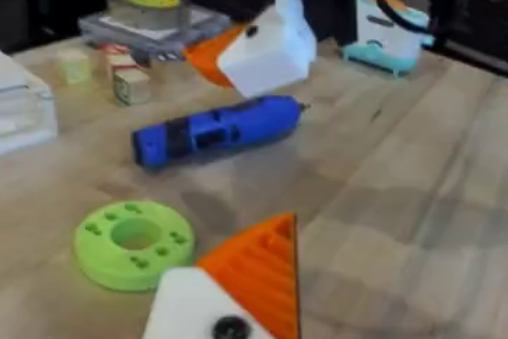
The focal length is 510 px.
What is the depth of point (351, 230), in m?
0.48
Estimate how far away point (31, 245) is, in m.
0.39
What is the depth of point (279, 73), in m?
0.33
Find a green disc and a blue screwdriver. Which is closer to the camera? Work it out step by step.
Green disc: at (133, 237), depth ≈ 41.3 cm
Blue screwdriver: at (224, 129), depth ≈ 51.9 cm
Depths: 41.3 < 51.9
Closer to the camera: green disc
